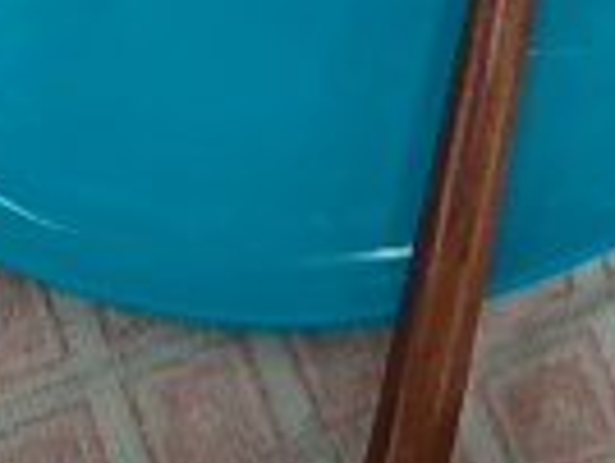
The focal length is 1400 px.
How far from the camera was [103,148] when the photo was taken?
0.596ft

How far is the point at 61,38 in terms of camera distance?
181 mm

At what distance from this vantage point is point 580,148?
18.4cm

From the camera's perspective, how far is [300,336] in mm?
187

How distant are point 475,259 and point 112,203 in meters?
0.047

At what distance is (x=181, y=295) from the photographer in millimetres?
181

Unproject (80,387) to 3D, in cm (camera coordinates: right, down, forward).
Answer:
(-3.0, 2.0, 18.5)

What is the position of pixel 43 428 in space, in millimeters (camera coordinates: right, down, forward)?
(-35, 26, 185)

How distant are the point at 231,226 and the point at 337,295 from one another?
0.054 ft

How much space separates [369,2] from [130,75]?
3.3cm

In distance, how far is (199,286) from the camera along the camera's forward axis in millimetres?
182

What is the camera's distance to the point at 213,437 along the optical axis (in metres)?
0.187

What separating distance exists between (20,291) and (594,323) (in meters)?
0.077

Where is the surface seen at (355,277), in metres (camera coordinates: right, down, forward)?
(0.006, 0.006, 0.183)

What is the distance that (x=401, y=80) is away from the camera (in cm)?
18.4

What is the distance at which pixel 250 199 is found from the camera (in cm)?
18.3

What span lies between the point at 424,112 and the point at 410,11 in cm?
1.3

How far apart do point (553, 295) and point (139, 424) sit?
0.058m
